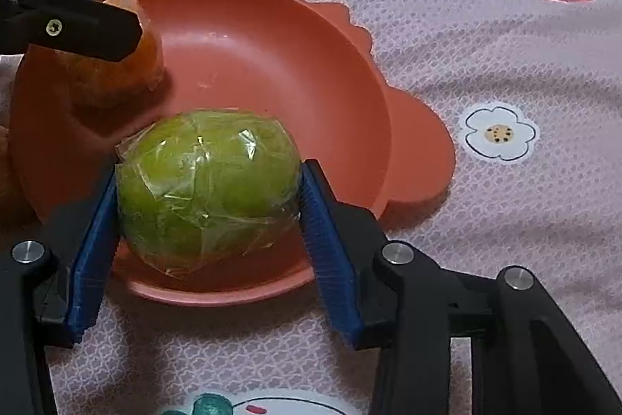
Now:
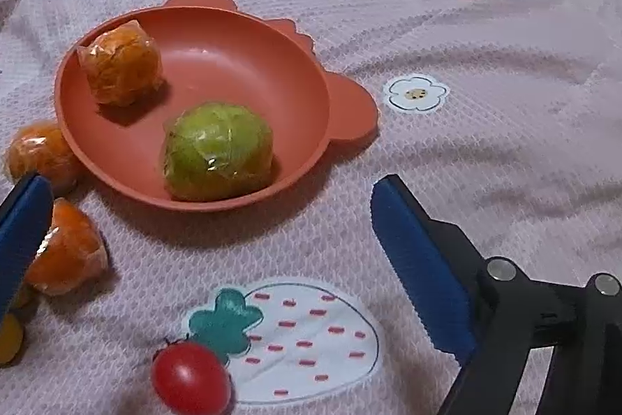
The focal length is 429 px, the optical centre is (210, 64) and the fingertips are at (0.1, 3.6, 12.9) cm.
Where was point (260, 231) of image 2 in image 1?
[266, 327]
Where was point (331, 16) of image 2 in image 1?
[396, 5]
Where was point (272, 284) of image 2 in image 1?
[272, 396]
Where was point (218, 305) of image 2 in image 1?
[197, 410]
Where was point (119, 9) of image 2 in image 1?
out of view
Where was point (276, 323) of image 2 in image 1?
out of view
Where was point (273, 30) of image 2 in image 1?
[320, 17]
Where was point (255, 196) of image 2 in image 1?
[261, 292]
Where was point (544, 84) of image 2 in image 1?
out of view
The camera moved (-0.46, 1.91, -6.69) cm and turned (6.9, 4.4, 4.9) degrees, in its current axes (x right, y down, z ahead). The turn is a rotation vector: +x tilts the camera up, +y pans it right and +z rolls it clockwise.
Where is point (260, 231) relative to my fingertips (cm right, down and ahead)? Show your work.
Match in image 1: (266, 327)
Lens distortion: too large to triangulate
Depth: about 16.8 cm
Right of the camera: about 2.1 cm
Down from the camera: about 7.0 cm
From the fingertips = (right, down, depth) - fingertips = (2.1, 7.0, 16.8) - (0.1, 3.6, 12.9) = (2.0, 3.4, 3.9) cm
Would the fingertips close on that exact spot? no
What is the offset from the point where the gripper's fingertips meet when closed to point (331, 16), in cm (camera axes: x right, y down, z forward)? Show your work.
Match in image 1: (396, 5)
Lens distortion: too large to triangulate
Depth: about 26.7 cm
Right of the camera: about 7.8 cm
Down from the camera: about -3.1 cm
From the fingertips = (right, down, depth) - fingertips = (7.8, -3.1, 26.7) - (0.1, 3.6, 12.9) = (7.7, -6.7, 13.8) cm
Would the fingertips close on that exact spot? no
